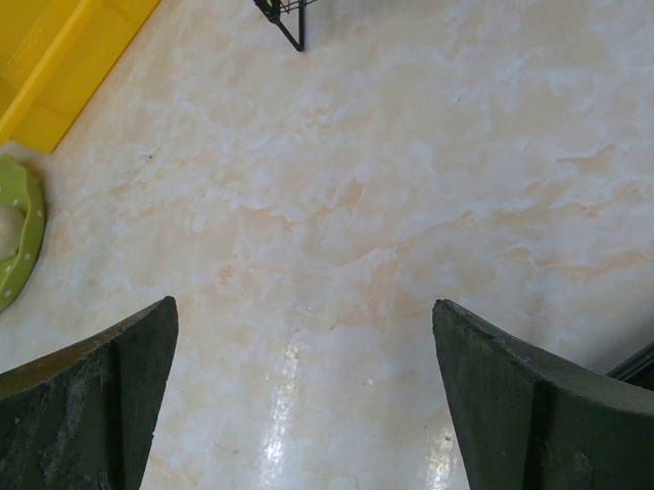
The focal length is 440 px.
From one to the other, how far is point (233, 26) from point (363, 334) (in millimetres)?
308

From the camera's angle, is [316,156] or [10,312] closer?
[316,156]

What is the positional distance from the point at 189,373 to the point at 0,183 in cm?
36.7

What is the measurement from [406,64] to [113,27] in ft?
1.055

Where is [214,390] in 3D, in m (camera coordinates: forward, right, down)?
(0.308, -0.080, 0.103)

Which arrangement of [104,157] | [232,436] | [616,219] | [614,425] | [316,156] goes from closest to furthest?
[614,425], [616,219], [232,436], [316,156], [104,157]

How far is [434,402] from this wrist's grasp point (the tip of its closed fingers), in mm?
132

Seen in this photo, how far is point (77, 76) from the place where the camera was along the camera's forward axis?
17.71 inches

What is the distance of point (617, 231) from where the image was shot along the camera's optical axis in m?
0.225

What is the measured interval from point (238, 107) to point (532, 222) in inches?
9.80

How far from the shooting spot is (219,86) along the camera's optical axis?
1.279ft

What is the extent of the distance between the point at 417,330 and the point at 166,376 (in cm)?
16.0

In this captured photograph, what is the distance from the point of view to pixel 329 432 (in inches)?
10.39

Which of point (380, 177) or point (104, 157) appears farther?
point (104, 157)

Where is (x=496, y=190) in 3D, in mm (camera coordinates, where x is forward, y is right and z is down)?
(258, 98, -32)

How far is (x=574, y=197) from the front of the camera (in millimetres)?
239

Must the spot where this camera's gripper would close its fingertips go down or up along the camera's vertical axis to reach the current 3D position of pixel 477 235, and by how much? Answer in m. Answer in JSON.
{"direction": "up", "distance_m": 0.027}

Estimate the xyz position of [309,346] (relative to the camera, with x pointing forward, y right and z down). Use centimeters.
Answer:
(28.5, -1.2, 6.6)

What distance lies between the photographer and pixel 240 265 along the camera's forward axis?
327 millimetres

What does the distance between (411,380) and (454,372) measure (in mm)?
131

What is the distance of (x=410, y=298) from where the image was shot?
0.264 metres

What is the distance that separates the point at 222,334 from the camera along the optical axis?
12.49 inches

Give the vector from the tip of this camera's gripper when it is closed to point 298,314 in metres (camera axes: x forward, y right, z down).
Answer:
(0.145, -0.011, 0.025)

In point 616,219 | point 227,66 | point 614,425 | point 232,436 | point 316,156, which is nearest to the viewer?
point 614,425

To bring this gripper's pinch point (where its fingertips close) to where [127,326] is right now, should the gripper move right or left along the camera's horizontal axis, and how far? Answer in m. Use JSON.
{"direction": "left", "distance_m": 0.043}

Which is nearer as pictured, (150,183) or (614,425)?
(614,425)

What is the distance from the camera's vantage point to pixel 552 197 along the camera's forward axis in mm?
244
